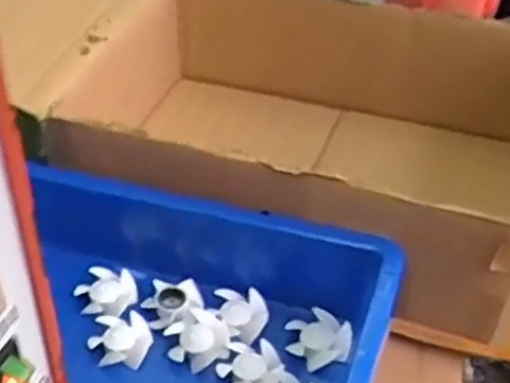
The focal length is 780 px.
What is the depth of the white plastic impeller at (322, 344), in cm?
57.3
